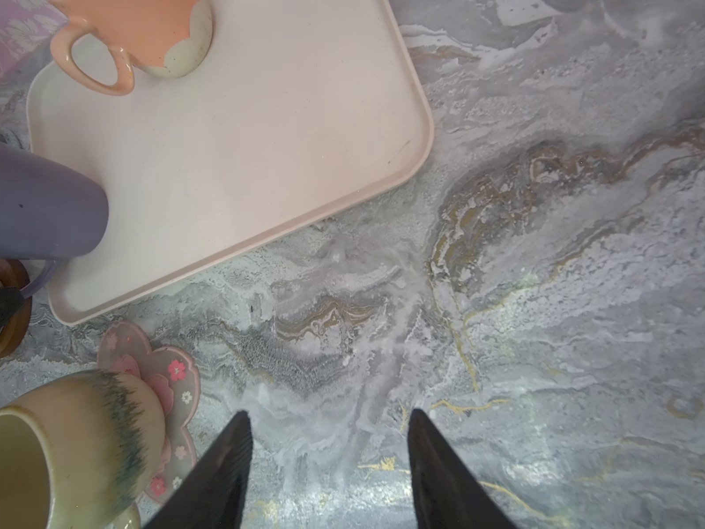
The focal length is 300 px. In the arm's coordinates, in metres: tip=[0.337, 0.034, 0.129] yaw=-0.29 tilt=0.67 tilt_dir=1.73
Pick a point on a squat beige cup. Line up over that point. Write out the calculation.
Squat beige cup: pixel (64, 454)
Spot straight below the gripper: (379, 358)
Offset right in the picture ≈ -0.169 m
Offset up in the picture ≈ -0.045 m
Picture right, in the arm's axes = (cos(yaw), sin(yaw)) = (cos(-0.29), sin(-0.29)) = (0.958, -0.286)
Picture up, in the arm's axes = (-sin(yaw), cos(yaw)) = (0.286, 0.958)
Move = offset right × picture right + offset up × picture up = -0.169 × (0.958, -0.286) + (-0.045) × (0.286, 0.958) = (-0.175, 0.005) m
Goal = tip + move = (0.337, 0.034) + (-0.175, 0.005) = (0.162, 0.039) m
Distance to move = √((-0.175)² + 0.005²) = 0.175 m
Lined up before the move (within 0.02 m)? 0.175 ≥ 0.02, so no
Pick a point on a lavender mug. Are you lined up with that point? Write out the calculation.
Lavender mug: pixel (9, 206)
Spot straight below the gripper: (379, 358)
Offset right in the picture ≈ -0.256 m
Offset up in the picture ≈ 0.101 m
Picture right, in the arm's axes = (cos(yaw), sin(yaw)) = (cos(-0.29), sin(-0.29)) = (0.958, -0.286)
Picture up, in the arm's axes = (-sin(yaw), cos(yaw)) = (0.286, 0.958)
Move = offset right × picture right + offset up × picture up = -0.256 × (0.958, -0.286) + 0.101 × (0.286, 0.958) = (-0.216, 0.170) m
Goal = tip + move = (0.337, 0.034) + (-0.216, 0.170) = (0.121, 0.204) m
Distance to move = √((-0.216)² + 0.170²) = 0.275 m
Lined up (within 0.02 m)? 0.275 ≥ 0.02, so no
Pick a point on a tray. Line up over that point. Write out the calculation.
Tray: pixel (238, 151)
Spot straight below the gripper: (379, 358)
Offset right in the picture ≈ -0.114 m
Offset up in the picture ≈ 0.154 m
Picture right, in the arm's axes = (cos(yaw), sin(yaw)) = (cos(-0.29), sin(-0.29)) = (0.958, -0.286)
Picture up, in the arm's axes = (-sin(yaw), cos(yaw)) = (0.286, 0.958)
Move = offset right × picture right + offset up × picture up = -0.114 × (0.958, -0.286) + 0.154 × (0.286, 0.958) = (-0.065, 0.180) m
Goal = tip + move = (0.337, 0.034) + (-0.065, 0.180) = (0.272, 0.214) m
Distance to move = √((-0.065)² + 0.180²) = 0.191 m
Lined up before the move (within 0.02 m)? 0.191 ≥ 0.02, so no
